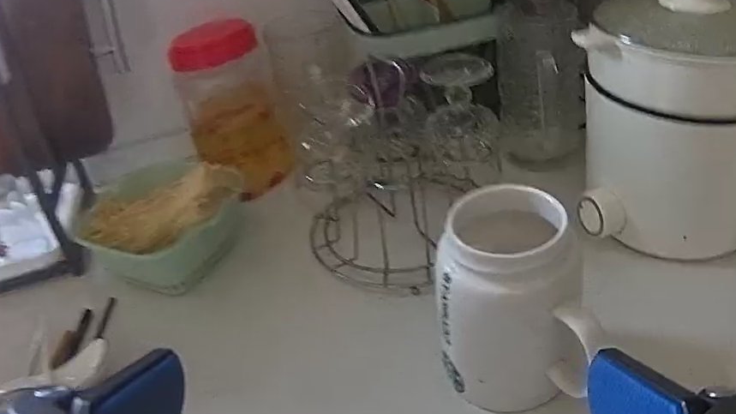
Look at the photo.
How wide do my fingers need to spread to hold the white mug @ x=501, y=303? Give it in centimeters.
8.4
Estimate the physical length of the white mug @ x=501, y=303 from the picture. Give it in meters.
0.147
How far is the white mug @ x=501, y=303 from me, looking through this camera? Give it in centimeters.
33.9
